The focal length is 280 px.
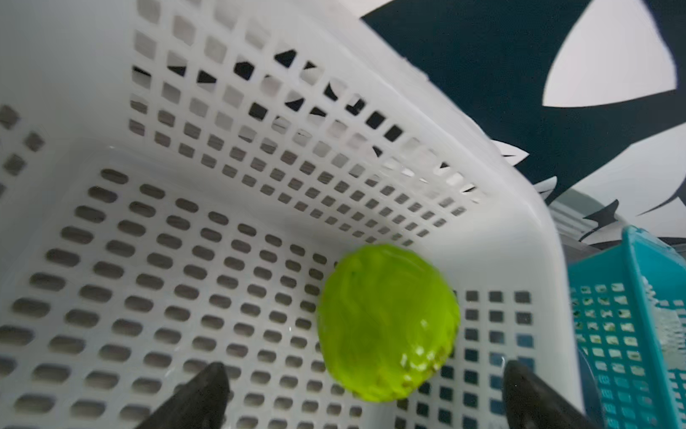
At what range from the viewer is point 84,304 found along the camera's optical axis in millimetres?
123

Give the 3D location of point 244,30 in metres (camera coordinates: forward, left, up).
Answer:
(0.098, 0.033, 0.058)

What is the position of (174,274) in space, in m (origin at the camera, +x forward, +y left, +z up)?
(0.140, 0.081, -0.027)

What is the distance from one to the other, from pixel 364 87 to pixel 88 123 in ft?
0.401

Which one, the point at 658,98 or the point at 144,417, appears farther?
the point at 658,98

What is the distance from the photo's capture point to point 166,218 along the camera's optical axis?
146 mm

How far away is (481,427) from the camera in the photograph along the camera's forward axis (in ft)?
0.459

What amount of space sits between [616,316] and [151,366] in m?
0.339

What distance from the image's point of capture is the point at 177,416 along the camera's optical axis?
2.89 inches

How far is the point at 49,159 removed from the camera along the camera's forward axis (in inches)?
4.87

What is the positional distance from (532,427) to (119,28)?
17.9cm

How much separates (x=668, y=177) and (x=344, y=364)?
16.19 inches

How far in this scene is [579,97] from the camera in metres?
0.197

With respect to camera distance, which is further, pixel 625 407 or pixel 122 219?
pixel 625 407

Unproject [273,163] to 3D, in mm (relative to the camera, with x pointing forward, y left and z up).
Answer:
(144, 35, 24)

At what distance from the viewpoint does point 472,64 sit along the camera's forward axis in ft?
0.563

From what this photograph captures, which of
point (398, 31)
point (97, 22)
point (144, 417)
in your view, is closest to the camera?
point (97, 22)

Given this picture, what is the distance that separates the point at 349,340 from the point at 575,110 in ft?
0.761

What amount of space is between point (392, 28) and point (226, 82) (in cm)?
9.4

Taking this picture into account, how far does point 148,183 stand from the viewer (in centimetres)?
14.6

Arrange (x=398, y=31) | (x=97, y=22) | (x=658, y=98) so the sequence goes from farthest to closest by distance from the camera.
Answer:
(x=658, y=98) → (x=398, y=31) → (x=97, y=22)

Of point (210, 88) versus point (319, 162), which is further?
point (319, 162)

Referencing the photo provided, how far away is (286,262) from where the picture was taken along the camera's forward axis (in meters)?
0.173
